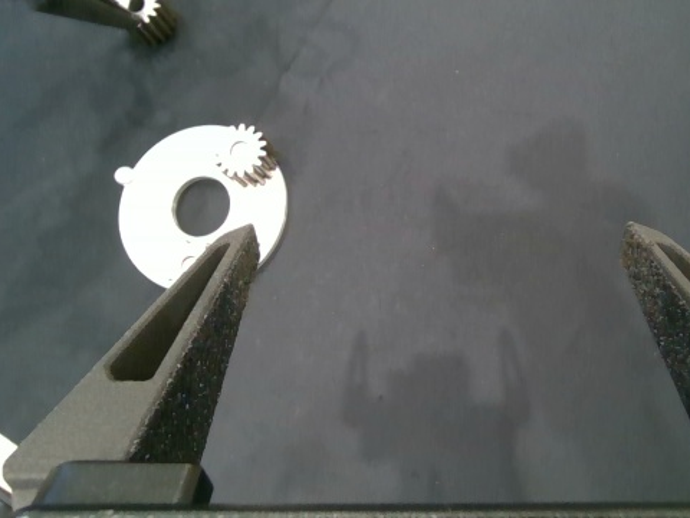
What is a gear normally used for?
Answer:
A gear is used to pass turning motion from one part of a machine to another.
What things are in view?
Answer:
Gripper fingers, a white round plate, small gears, a dark surface.
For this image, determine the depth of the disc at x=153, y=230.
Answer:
Along the camera's viewing axis, the disc at x=153, y=230 is 39.4 centimetres out.
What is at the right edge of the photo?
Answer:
It is one of the gripper's dark fingers.
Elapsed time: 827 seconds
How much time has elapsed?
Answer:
The elapsed time is 827 seconds.
